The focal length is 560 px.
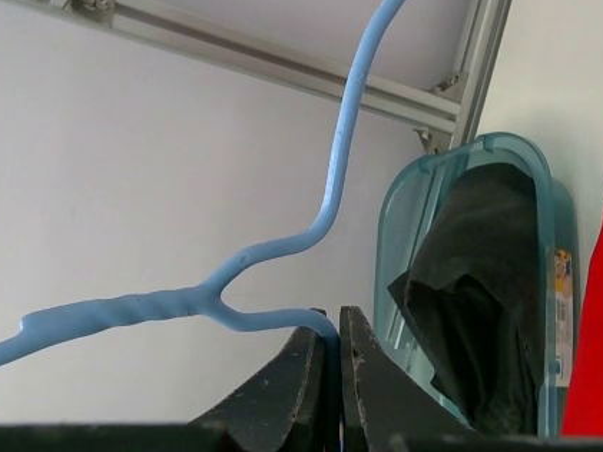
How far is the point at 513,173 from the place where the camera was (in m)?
0.539

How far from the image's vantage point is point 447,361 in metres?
0.523

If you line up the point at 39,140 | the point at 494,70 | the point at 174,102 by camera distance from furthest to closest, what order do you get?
1. the point at 494,70
2. the point at 174,102
3. the point at 39,140

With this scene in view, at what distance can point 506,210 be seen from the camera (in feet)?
1.678

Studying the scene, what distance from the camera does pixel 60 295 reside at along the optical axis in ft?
1.944

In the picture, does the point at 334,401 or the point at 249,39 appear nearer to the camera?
the point at 334,401

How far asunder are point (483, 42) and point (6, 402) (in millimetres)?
673

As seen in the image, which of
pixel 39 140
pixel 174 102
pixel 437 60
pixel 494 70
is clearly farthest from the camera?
pixel 437 60

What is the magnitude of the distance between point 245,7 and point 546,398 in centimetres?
48.1

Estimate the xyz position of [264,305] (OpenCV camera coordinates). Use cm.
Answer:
(-4.4, 9.7, 68.8)

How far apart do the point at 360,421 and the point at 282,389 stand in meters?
0.018

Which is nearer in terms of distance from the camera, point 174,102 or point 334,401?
point 334,401

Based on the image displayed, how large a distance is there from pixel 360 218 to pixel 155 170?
0.850 ft

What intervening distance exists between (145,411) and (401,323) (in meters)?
0.328

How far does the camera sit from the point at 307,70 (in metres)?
0.593

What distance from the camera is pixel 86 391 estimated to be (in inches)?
24.78

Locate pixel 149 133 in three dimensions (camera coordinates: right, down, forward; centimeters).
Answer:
(-15.1, -9.2, 57.8)

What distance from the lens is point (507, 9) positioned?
0.672 metres

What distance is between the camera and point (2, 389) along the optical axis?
1.946 ft

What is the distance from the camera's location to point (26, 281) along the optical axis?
1.890 feet

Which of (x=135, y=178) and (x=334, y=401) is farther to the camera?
(x=135, y=178)

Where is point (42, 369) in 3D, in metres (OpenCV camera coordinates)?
(-0.271, 0.151, 0.605)

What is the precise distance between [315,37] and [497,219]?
11.81 inches
